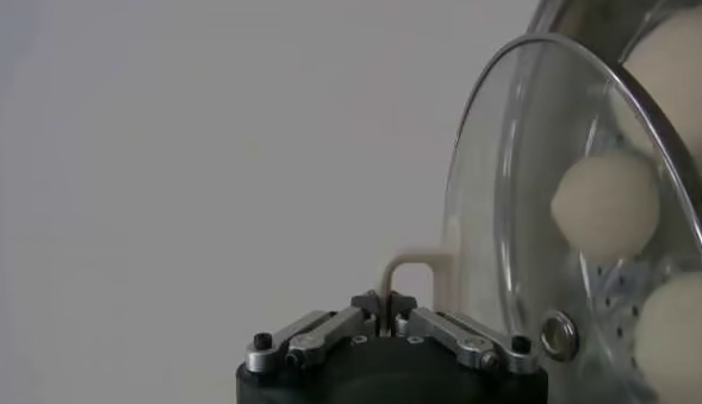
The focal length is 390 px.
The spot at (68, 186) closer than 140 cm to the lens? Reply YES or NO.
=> YES
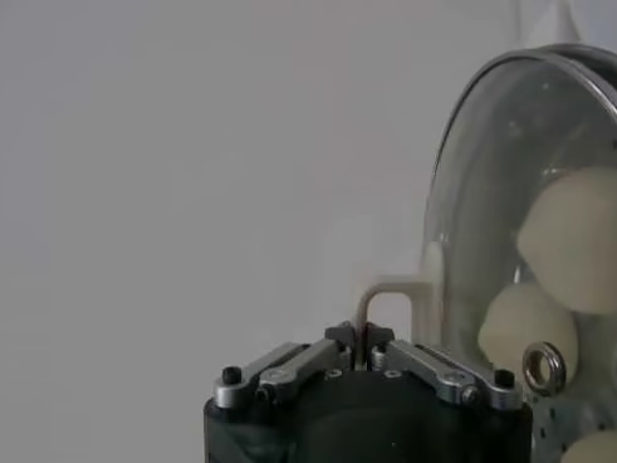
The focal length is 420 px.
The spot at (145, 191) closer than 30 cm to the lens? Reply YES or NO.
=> NO
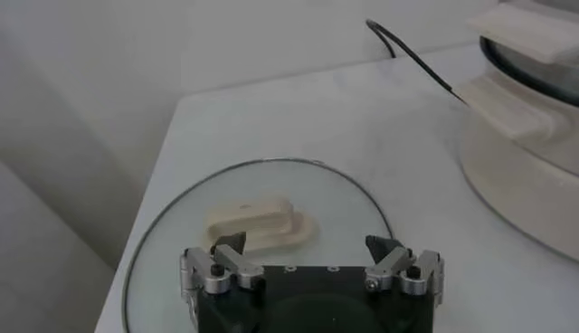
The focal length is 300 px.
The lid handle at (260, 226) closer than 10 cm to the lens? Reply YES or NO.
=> NO
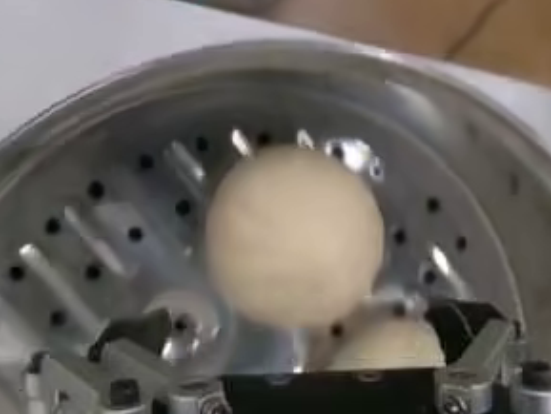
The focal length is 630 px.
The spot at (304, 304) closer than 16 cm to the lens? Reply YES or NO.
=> NO
